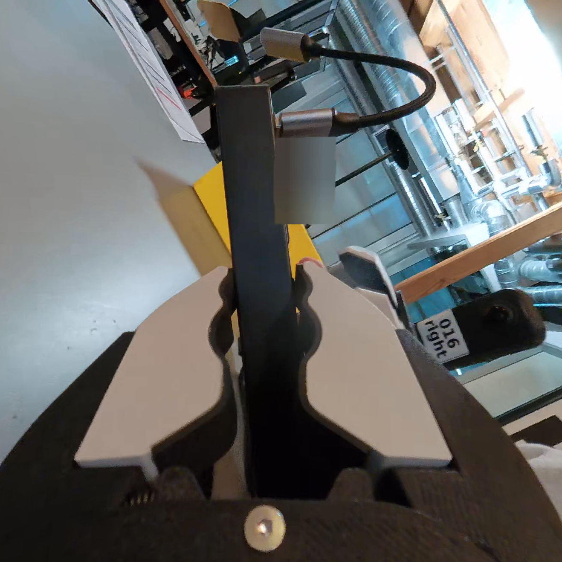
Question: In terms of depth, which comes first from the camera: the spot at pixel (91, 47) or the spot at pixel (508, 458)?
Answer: I'd say the spot at pixel (508, 458).

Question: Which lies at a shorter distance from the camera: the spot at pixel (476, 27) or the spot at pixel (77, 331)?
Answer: The spot at pixel (77, 331), I think.

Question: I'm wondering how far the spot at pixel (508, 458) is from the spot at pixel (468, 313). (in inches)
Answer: Just about 9.1 in.

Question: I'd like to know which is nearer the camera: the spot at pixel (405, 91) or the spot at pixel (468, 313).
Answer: The spot at pixel (468, 313) sits closer.

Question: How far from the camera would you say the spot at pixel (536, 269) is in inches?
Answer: The spot at pixel (536, 269) sits about 136.8 in away.

